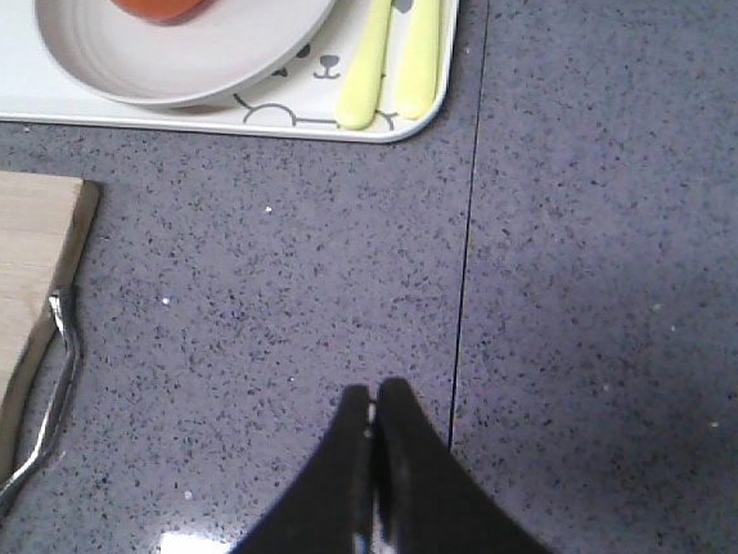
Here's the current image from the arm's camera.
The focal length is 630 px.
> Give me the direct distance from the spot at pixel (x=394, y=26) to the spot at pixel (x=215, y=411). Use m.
0.233 metres or so.
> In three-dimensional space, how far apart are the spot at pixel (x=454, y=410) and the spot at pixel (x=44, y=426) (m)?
0.204 metres
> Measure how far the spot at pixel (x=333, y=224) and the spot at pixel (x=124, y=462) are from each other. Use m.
Somewhere around 0.158 metres.
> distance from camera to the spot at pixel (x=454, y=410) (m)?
0.298 metres, roughly.
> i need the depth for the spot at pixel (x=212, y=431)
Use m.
Depth: 0.315 metres.
